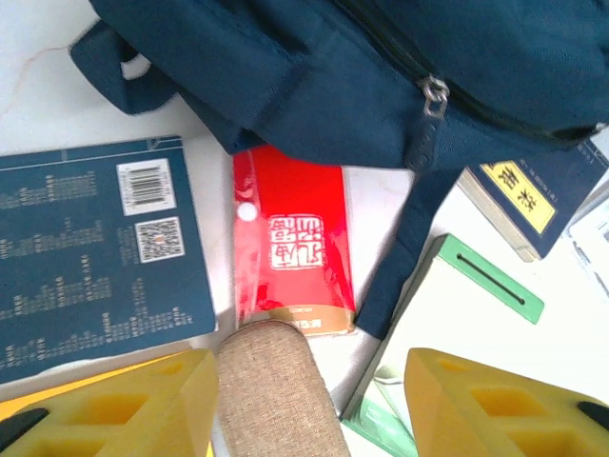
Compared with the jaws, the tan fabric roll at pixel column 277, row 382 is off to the left.
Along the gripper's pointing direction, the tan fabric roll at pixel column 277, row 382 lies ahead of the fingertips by 7.5cm.
